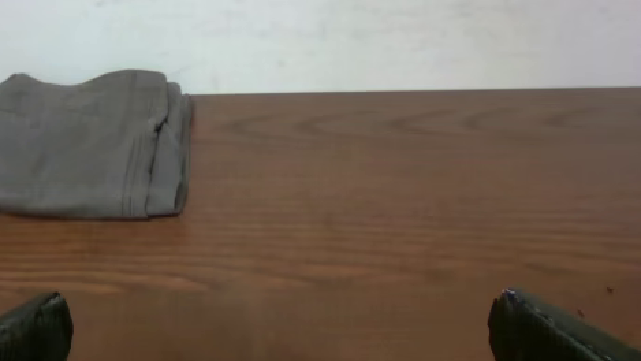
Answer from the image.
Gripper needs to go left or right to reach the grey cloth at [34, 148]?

left

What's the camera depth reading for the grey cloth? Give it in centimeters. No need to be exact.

42 cm

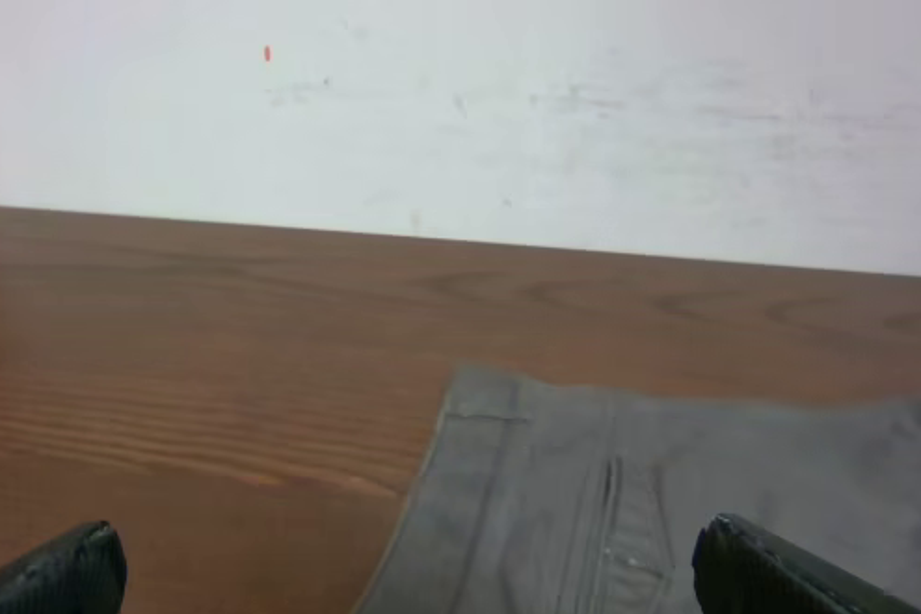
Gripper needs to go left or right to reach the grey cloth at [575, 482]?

right

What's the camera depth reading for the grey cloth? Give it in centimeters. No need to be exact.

34 cm

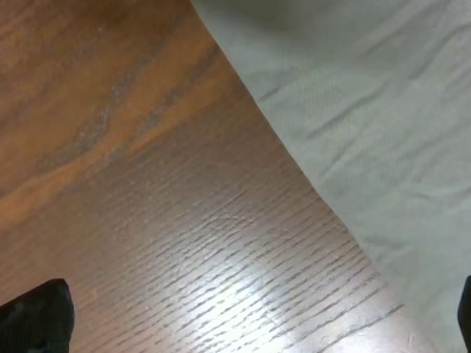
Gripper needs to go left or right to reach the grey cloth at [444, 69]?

right

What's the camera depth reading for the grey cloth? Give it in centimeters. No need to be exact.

19 cm

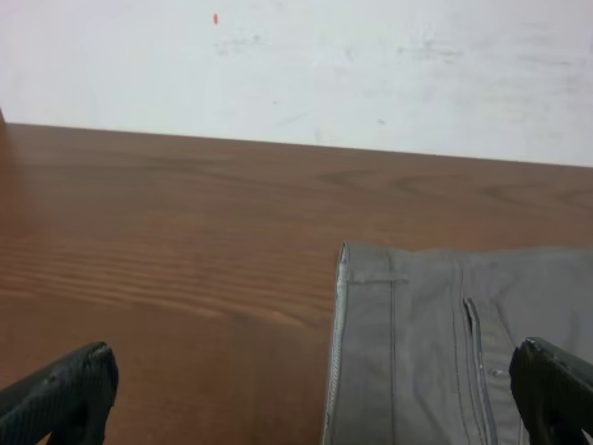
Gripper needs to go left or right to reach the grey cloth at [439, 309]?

right

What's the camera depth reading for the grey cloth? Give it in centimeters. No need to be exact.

34 cm

